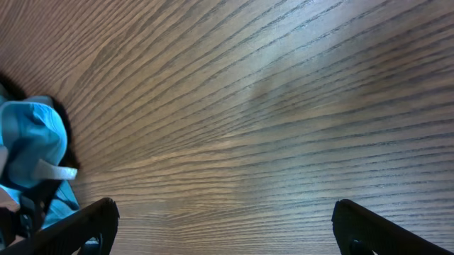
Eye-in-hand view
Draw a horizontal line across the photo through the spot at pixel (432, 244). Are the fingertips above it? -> Yes.
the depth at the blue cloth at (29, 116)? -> 0.28 meters.
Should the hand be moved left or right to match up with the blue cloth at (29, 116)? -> Left.
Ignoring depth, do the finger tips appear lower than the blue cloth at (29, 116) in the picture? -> Yes.
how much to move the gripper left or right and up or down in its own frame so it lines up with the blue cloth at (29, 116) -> 0.24 meters to the left, 0.04 meters down.
